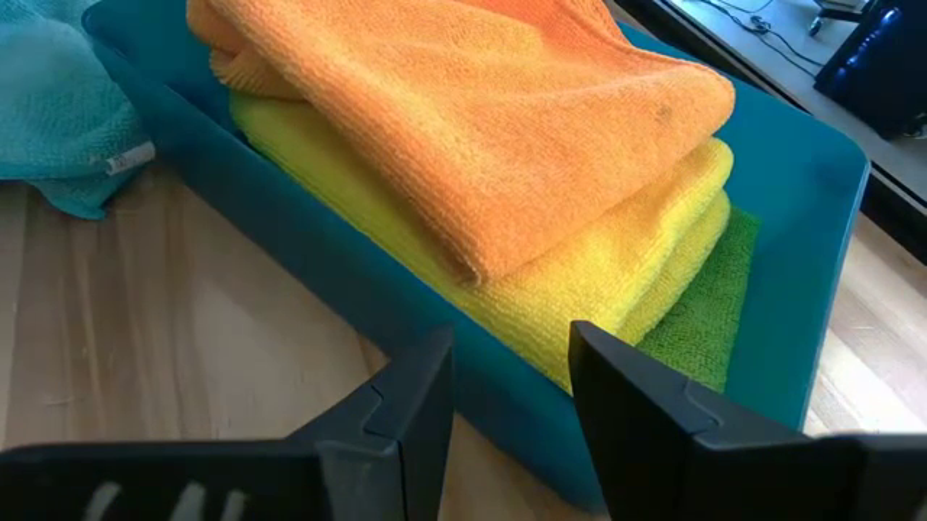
Aligning the TCP with the blue plastic bin at x=811, y=275 requires a shift to the right.
In the gripper's forward direction, the gap from the tips to the blue plastic bin at x=811, y=275 measures 5.7cm.
